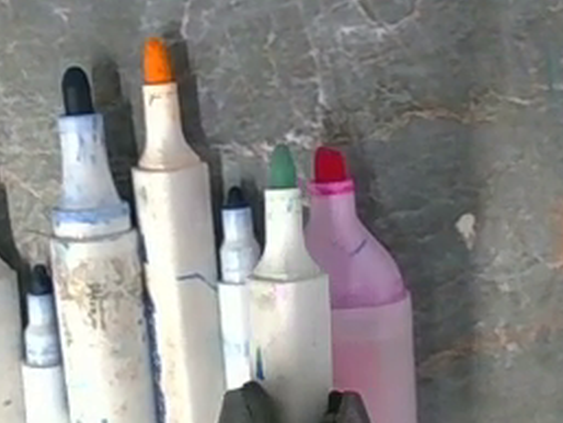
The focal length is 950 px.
### Compute the depth difference, point 404,204 minus the white green-tipped pen at 283,301. Give it in cm. Round it.
From the camera, point 404,204 is more distant than the white green-tipped pen at 283,301 by 3 cm.

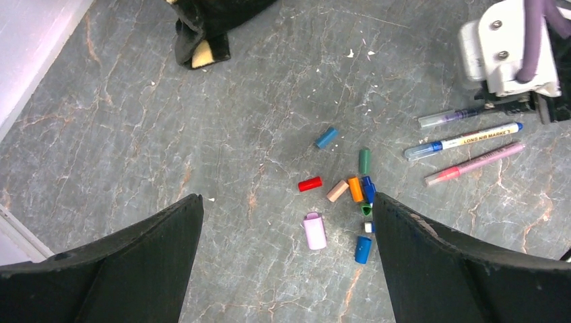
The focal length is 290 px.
### Compute the depth difference, point 392,165 minus point 514,266. Give it in cm. Round it.
From the camera, point 392,165 is more distant than point 514,266 by 31 cm.

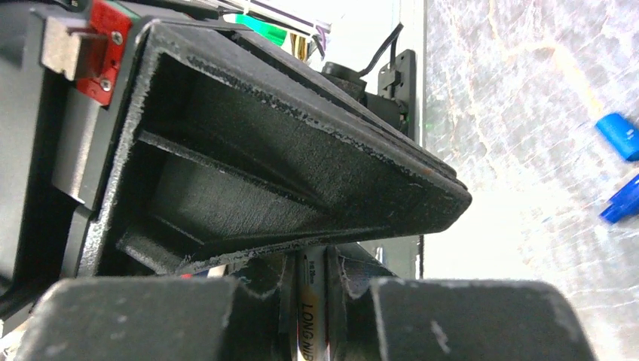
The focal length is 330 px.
### Compute the depth difference, point 345,165 minus point 126,83. Give it in cm. Round it.
From the camera, point 345,165 is more distant than point 126,83 by 2 cm.

